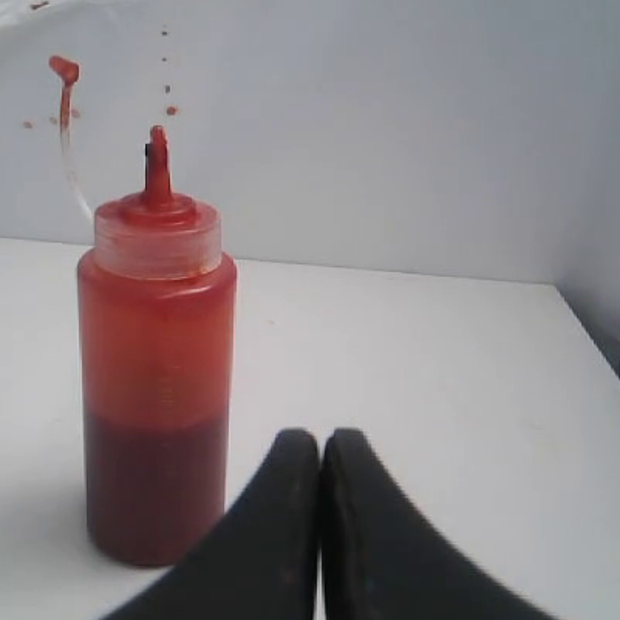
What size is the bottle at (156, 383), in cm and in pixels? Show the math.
Actual size ≈ 20.9 cm
Edges: (156, 127), (156, 565)
Apparent size = 565 − 127 = 438 px
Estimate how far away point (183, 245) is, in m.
0.32
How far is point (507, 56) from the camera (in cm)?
63.9
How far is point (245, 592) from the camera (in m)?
0.07
